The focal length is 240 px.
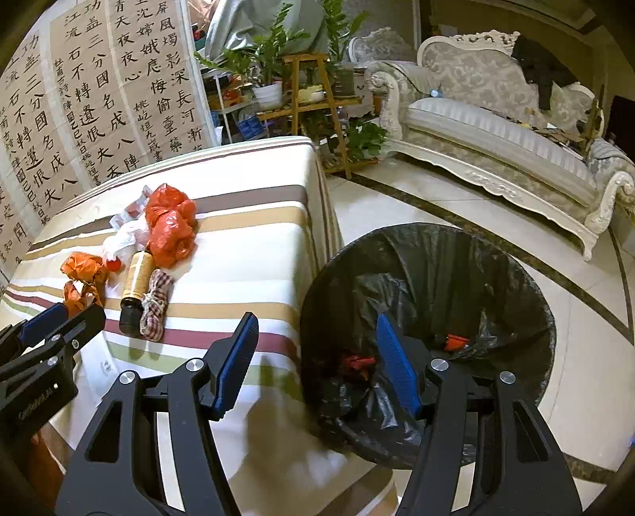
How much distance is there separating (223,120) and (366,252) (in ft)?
4.247

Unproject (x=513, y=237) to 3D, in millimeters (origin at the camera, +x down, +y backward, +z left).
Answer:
(-100, -993, -1026)

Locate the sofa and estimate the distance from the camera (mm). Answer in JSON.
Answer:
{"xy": [496, 119], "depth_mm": 936}

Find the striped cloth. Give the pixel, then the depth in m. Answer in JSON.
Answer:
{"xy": [246, 246], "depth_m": 0.187}

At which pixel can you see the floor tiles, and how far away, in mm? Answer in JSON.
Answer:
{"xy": [417, 199], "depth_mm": 1257}

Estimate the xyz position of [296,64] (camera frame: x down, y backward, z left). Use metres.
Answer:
(-0.894, -0.882, 0.106)

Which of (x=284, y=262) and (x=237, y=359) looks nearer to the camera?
(x=237, y=359)

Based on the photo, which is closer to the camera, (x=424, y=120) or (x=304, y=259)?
(x=304, y=259)

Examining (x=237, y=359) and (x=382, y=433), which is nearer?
(x=237, y=359)

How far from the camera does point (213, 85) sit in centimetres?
100.9

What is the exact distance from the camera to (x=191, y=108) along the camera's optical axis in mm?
833

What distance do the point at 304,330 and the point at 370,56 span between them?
320.1cm

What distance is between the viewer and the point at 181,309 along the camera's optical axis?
5.90 inches

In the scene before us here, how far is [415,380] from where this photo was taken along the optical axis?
70 millimetres

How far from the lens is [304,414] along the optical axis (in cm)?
13.7

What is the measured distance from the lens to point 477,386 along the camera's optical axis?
66mm

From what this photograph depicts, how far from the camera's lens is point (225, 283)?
16.4 centimetres

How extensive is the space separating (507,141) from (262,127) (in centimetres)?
143.2

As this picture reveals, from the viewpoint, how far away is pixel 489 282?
261 millimetres

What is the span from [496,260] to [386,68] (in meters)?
1.472
